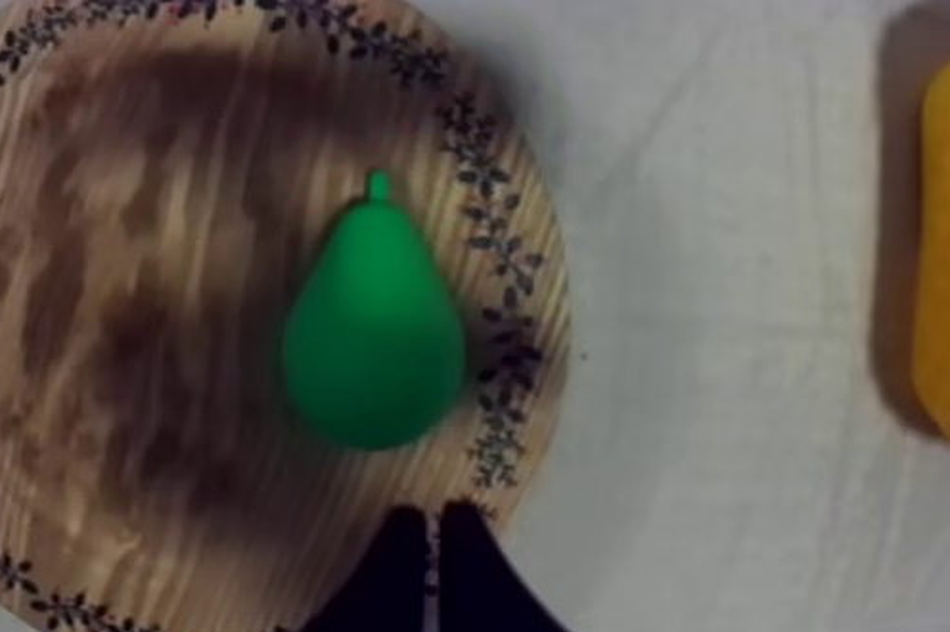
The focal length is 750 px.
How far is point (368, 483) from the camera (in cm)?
28.4
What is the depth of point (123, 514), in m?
0.278
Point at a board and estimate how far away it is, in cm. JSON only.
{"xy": [46, 326], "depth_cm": 26.4}
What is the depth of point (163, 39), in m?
0.247
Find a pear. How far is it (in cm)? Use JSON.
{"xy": [370, 349], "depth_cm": 22.6}
